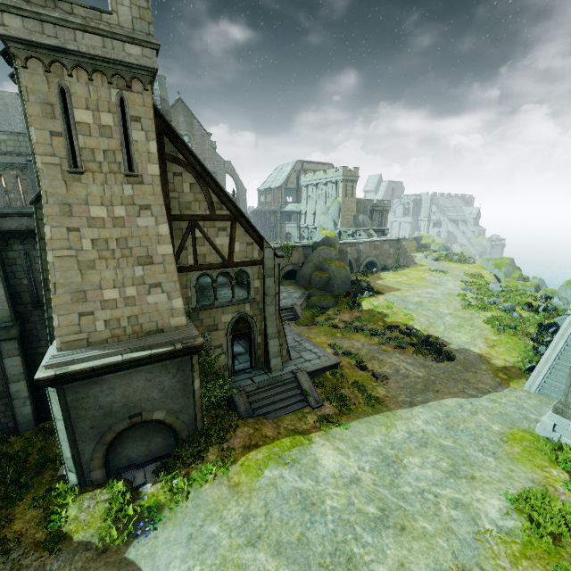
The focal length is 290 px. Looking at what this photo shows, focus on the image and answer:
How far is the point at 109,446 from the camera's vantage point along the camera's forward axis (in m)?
10.9

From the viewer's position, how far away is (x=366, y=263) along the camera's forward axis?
47.8 m

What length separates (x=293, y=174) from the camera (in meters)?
66.3

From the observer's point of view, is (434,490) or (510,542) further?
(434,490)

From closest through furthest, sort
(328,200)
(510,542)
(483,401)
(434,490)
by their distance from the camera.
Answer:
(510,542) < (434,490) < (483,401) < (328,200)

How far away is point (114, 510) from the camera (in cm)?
972

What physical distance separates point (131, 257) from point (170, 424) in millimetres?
7034

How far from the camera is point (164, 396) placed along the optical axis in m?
11.6

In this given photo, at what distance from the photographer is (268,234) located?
234 ft

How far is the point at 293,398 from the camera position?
1572 cm

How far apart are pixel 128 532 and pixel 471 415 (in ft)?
52.2

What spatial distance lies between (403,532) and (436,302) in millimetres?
24610

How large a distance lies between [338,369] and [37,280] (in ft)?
54.2

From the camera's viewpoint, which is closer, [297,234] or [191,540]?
[191,540]

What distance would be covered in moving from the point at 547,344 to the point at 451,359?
897 cm

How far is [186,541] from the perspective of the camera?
9.04m

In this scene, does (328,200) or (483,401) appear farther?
(328,200)

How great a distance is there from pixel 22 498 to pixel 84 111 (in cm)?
1346

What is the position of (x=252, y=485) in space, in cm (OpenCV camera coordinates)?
(-125, 749, 1068)

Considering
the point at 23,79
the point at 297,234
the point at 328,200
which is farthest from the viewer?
the point at 297,234

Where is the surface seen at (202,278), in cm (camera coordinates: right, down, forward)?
(-657, -53, 2250)

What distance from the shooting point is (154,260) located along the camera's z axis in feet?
35.7

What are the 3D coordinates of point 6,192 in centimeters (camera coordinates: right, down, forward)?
(-2229, -745, 2283)
